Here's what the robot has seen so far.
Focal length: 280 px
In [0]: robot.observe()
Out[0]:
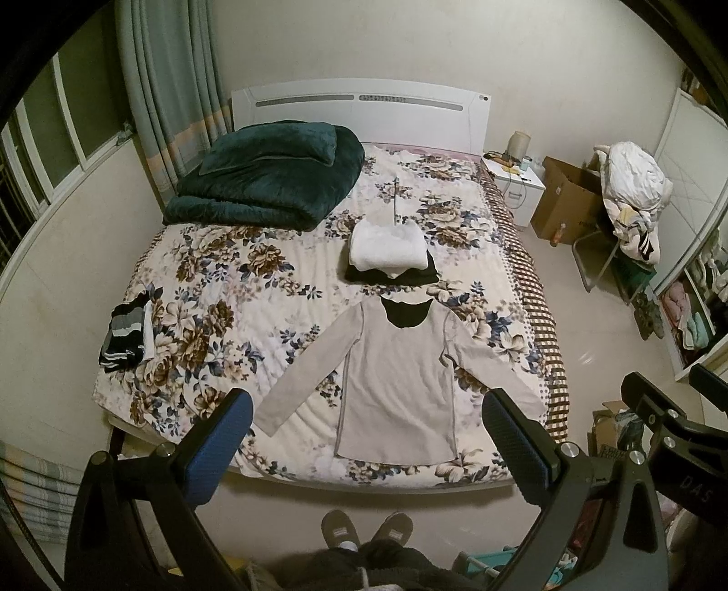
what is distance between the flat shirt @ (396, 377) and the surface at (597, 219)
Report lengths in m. roughly 2.158 m
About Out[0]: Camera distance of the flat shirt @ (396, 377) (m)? roughly 0.770 m
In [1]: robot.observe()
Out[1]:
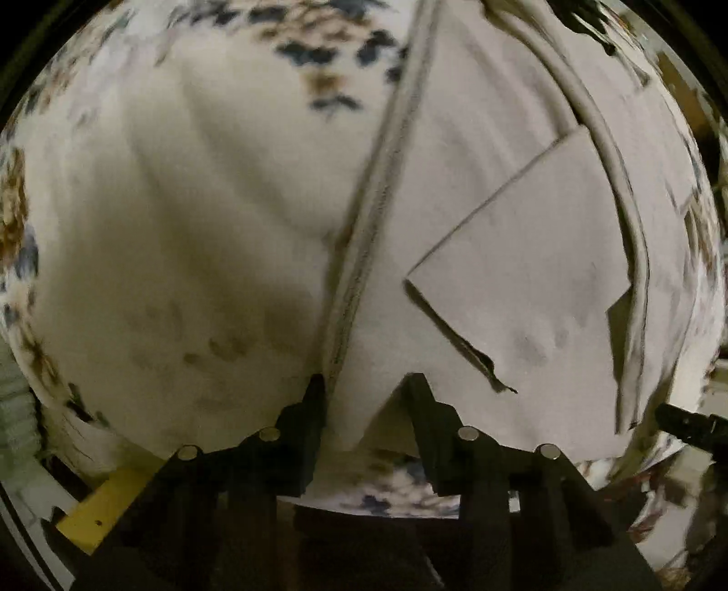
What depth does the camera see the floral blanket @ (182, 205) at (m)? roughly 0.086 m
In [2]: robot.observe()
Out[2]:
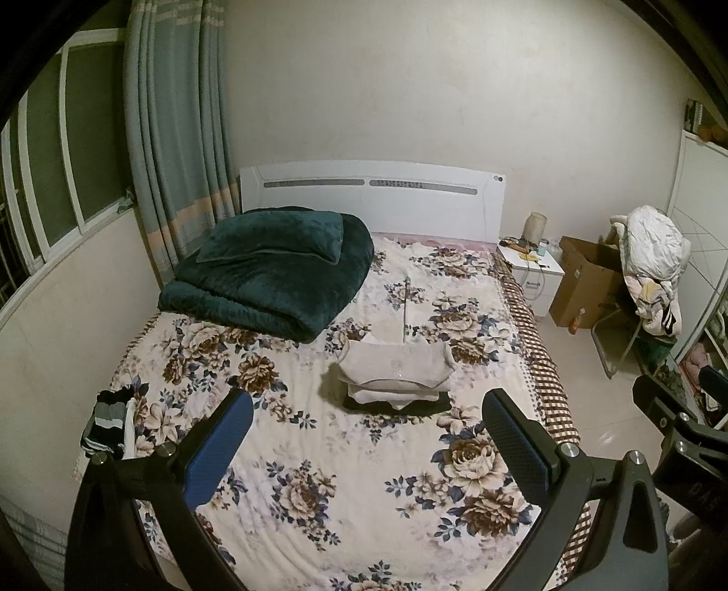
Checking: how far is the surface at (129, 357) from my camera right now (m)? roughly 0.864 m
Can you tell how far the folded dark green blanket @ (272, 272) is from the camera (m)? roughly 1.088 m
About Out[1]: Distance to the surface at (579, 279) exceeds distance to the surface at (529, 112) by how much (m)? roughly 0.020 m
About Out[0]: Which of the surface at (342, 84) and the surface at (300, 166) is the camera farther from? the surface at (342, 84)
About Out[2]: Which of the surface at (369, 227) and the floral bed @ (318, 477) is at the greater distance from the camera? the surface at (369, 227)
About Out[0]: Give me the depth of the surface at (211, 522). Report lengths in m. roughly 0.806 m
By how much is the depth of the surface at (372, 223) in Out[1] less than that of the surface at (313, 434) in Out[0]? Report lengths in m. 0.600 m
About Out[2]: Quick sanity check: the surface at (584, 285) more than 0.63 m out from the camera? yes
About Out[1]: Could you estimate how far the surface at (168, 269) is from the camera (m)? roughly 0.090 m
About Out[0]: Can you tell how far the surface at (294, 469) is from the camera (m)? roughly 0.645 m
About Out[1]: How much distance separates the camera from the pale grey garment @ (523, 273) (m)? roughly 0.105 m
